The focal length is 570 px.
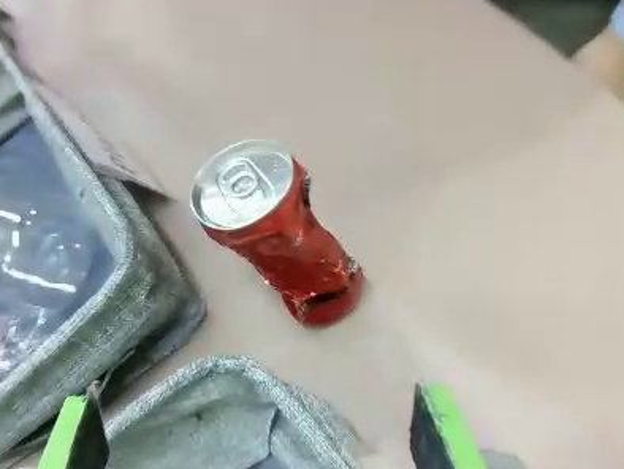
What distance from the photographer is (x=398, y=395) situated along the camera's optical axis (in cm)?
32.3

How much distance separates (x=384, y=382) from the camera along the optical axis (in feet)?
1.074

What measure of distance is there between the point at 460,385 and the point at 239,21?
1.135 feet

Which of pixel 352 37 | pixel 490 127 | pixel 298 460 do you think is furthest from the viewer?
pixel 352 37

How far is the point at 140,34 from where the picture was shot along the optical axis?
49.1cm

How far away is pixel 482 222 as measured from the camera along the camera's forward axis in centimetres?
36.0

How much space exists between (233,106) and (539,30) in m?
0.266

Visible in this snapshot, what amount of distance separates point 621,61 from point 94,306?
1.413ft

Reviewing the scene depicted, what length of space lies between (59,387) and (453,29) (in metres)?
0.384

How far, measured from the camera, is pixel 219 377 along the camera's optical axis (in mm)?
267

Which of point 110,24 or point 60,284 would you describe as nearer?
point 60,284

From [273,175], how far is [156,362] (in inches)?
6.42

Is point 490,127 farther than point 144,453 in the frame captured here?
Yes

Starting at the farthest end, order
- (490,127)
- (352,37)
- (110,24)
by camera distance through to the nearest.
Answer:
(110,24)
(352,37)
(490,127)

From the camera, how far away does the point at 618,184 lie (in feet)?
1.166

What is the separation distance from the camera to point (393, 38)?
0.437m

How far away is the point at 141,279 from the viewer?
0.289 m

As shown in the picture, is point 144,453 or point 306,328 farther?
point 306,328

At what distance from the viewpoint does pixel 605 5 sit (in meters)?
0.436

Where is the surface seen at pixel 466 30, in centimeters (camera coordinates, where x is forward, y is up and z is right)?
(43.0, 16.2, 12.6)

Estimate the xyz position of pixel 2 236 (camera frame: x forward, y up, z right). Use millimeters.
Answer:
(402, -1, -241)

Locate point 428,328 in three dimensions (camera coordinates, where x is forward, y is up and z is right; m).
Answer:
(0.337, -0.056, 0.070)

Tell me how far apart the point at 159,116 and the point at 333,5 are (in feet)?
0.575
